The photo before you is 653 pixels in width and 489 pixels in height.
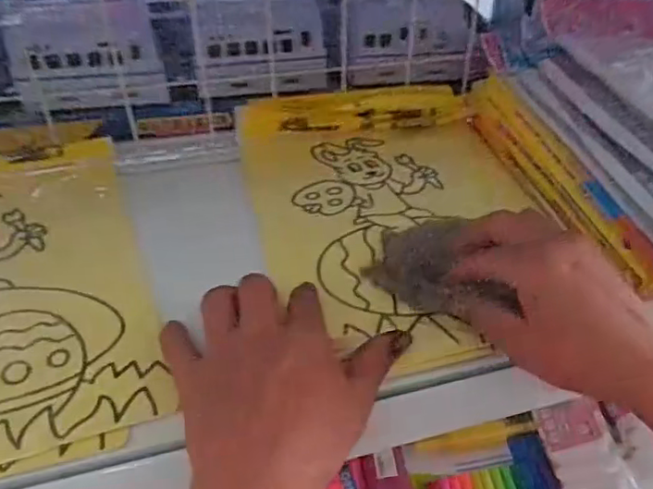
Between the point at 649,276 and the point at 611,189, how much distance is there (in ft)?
0.23

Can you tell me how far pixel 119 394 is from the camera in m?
0.31

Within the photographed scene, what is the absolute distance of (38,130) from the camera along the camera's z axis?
502 mm

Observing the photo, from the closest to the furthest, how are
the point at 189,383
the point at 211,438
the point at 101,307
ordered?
the point at 211,438
the point at 189,383
the point at 101,307

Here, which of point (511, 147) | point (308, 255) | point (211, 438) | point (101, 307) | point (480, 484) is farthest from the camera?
point (480, 484)

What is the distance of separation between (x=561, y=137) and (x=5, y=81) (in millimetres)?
426

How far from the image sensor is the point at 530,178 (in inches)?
18.18

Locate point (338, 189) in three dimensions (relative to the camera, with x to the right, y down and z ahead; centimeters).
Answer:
(1.1, -4.1, 46.7)

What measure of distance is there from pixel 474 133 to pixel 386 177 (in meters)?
0.11

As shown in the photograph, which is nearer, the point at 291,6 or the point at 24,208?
the point at 24,208

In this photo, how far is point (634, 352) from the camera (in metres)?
0.26

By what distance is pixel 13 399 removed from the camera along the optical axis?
0.30 metres

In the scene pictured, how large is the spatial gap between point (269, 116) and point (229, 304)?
24.4 centimetres

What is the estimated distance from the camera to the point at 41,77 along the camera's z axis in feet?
1.62

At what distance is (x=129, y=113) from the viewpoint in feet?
1.64

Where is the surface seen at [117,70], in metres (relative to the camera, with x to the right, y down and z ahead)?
(-0.163, -0.134, 0.503)

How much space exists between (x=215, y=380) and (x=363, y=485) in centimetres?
38.1

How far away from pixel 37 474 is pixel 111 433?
3.6 centimetres

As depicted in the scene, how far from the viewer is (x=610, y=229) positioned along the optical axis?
1.211 ft

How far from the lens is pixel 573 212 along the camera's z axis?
403 mm

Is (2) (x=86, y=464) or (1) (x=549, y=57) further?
(1) (x=549, y=57)

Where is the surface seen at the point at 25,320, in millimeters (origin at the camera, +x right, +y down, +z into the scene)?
(-175, 46, 353)

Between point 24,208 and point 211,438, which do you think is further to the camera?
point 24,208
